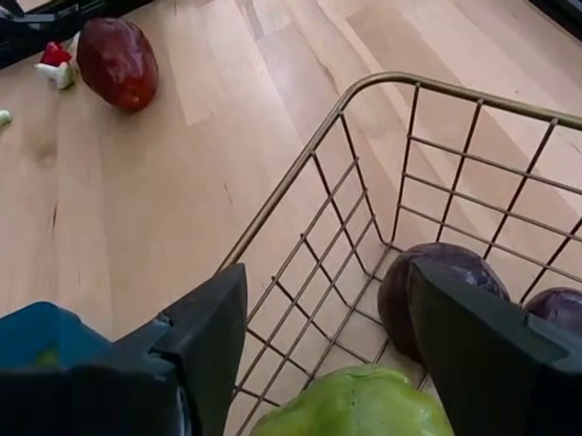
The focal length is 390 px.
Find the offset of the dark red round fruit at (559, 304) from the fingertip point, expressed in the gripper frame.
=> Right 12.2cm, down 5.0cm and forward 6.6cm.
